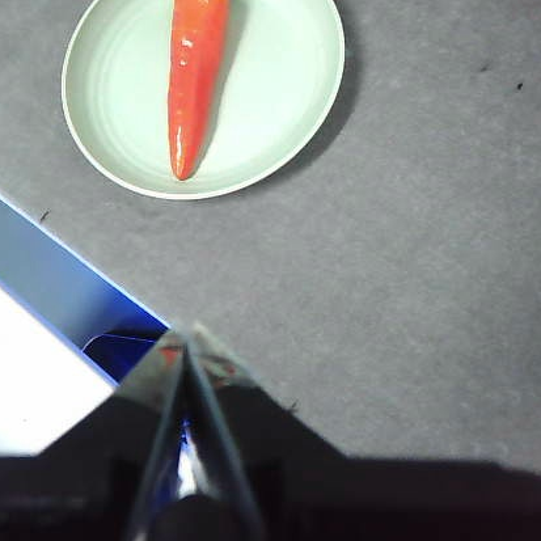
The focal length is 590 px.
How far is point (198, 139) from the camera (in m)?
0.405
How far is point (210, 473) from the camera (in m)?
0.097
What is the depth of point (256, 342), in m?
0.371
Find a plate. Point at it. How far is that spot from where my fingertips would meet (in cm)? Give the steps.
Where the fingertips would meet: pixel (186, 341), depth ~ 13.4 cm
Plate: pixel (279, 77), depth ~ 41.5 cm
Forward = object depth - fingertip depth = 41.5 - 13.4 = 28.1 cm
Right of the fingertips ~ 6.5 cm
Down from the fingertips ~ -13.1 cm
Total distance = sqrt(forward**2 + right**2 + down**2) = sqrt(28.1**2 + 6.5**2 + (-13.1)**2) = 31.7 cm
